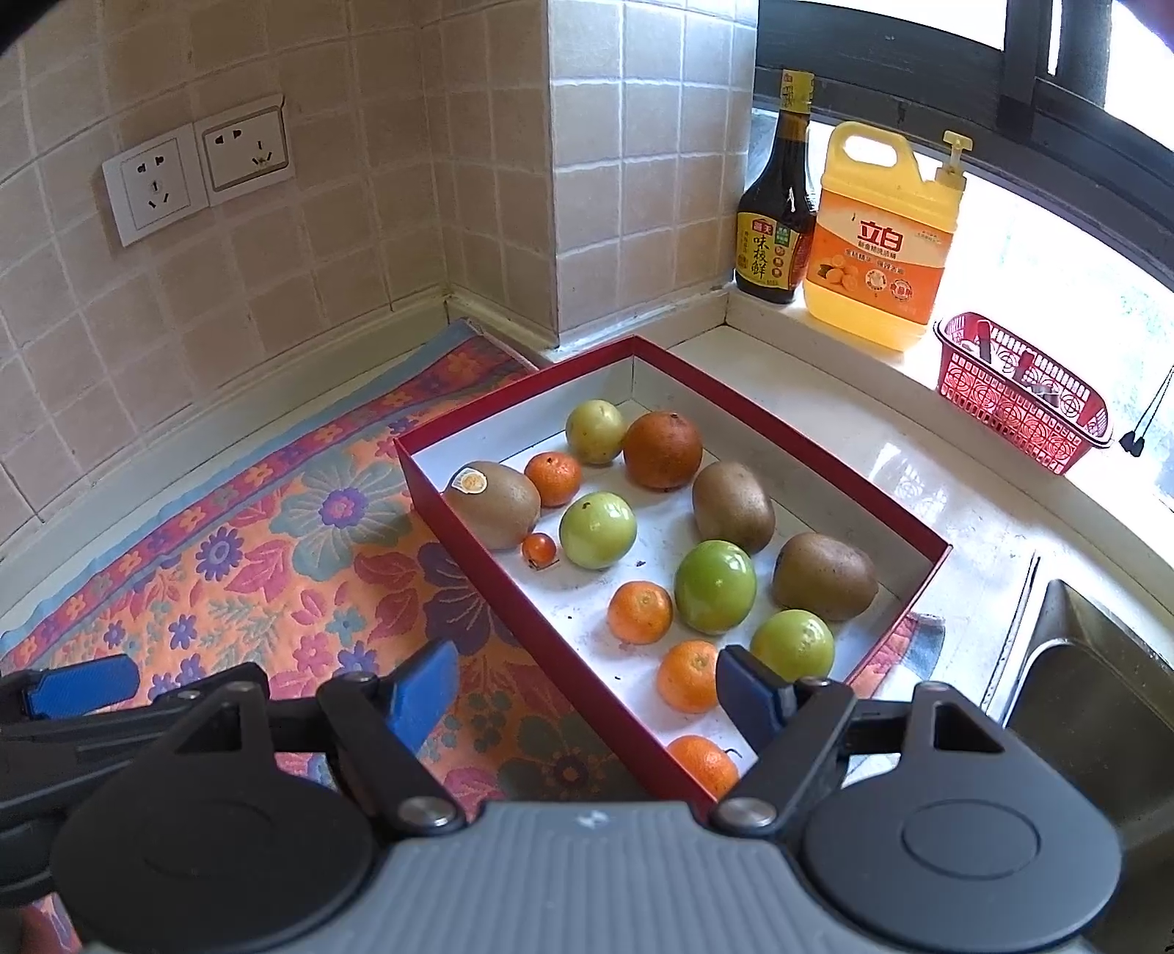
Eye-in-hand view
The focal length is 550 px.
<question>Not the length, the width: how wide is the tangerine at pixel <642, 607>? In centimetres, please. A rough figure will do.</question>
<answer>4 cm or so.</answer>
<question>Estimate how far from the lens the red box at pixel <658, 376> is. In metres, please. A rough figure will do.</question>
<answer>Close to 0.44 m.</answer>
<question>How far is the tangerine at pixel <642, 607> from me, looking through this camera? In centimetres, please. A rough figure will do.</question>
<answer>About 31 cm.</answer>
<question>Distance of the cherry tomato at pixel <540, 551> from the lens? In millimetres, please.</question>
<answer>It's about 353 mm away.</answer>
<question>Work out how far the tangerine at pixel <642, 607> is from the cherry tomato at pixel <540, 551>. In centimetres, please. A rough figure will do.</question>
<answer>About 8 cm apart.</answer>
